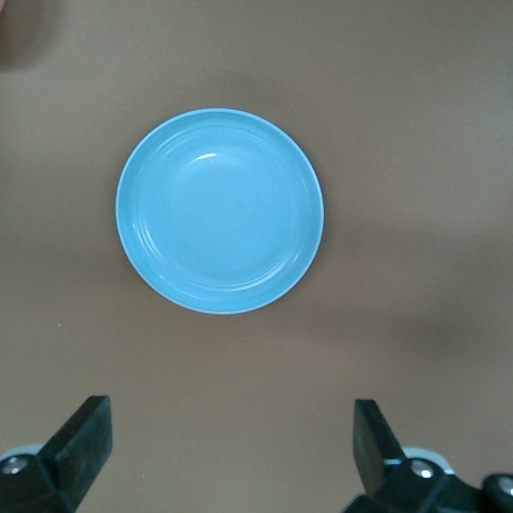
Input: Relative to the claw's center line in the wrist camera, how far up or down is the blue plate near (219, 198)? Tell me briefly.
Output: Target offset 9.0 cm up.
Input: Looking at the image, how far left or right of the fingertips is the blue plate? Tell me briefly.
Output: Approximately 3.0 cm left.
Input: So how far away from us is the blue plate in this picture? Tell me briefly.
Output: I'd estimate 41.1 cm.
